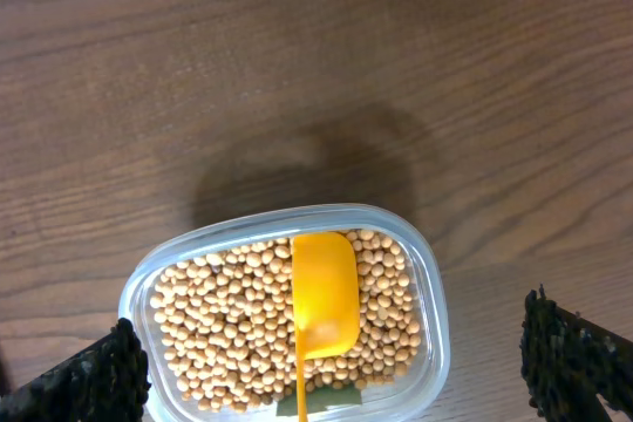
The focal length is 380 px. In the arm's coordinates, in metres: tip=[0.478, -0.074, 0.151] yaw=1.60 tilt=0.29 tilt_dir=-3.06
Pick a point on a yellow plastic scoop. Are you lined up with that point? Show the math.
Yellow plastic scoop: pixel (324, 274)
Where the gripper would land: (323, 254)
Offset right in the picture: about 0.000 m
Offset up in the picture: about -0.009 m
Picture right, in the arm's axes = (cos(yaw), sin(yaw)) = (cos(1.60), sin(1.60)) = (-0.029, 1.000)
Picture up, in the arm's axes = (-sin(yaw), cos(yaw)) = (-1.000, -0.029)
Move = offset right * picture right + offset up * picture up = 0.000 * (-0.029, 1.000) + (-0.009) * (-1.000, -0.029) = (0.009, 0.000) m
Goal = tip + move = (0.478, -0.074) + (0.009, 0.000) = (0.487, -0.074) m
Distance to move = sqrt(0.009^2 + 0.000^2) = 0.009 m
Lined up (within 0.02 m)? 0.009 < 0.02, so yes
